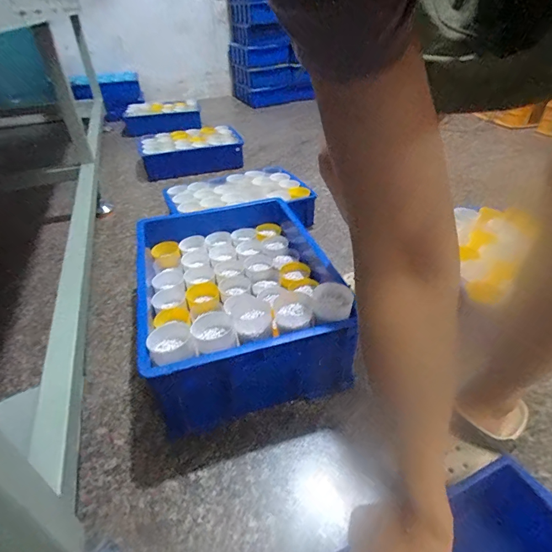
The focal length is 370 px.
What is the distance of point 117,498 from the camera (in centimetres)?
52.9

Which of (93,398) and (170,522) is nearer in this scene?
(170,522)

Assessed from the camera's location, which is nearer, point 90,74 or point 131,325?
point 131,325

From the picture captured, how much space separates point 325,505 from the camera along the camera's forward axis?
51.3 centimetres

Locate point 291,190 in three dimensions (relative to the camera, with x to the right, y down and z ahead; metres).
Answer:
(0.045, -0.244, 1.059)

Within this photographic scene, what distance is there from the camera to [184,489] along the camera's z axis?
0.537m

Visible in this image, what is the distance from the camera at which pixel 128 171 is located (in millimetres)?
1483

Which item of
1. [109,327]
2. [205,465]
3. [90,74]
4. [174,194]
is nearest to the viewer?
[205,465]

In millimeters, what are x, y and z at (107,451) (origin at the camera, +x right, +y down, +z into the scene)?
(-266, 276, 584)

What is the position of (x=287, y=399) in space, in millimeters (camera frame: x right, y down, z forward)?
(20, 215, 644)

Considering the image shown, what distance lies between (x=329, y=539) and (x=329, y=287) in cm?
34.4

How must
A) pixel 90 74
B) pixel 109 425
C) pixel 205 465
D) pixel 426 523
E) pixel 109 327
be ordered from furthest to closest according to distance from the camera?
pixel 90 74, pixel 109 327, pixel 109 425, pixel 205 465, pixel 426 523

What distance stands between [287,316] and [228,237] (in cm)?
37.2

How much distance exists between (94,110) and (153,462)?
5.439 ft

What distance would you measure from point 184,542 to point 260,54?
2.098 meters

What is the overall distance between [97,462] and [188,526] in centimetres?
17.9

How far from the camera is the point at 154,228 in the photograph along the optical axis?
833mm

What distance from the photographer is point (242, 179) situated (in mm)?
1136

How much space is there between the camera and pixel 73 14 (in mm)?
1498

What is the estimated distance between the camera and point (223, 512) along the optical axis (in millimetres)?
511

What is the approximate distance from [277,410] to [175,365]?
0.215 m

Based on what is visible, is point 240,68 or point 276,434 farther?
point 240,68

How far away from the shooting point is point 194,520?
1.654 ft
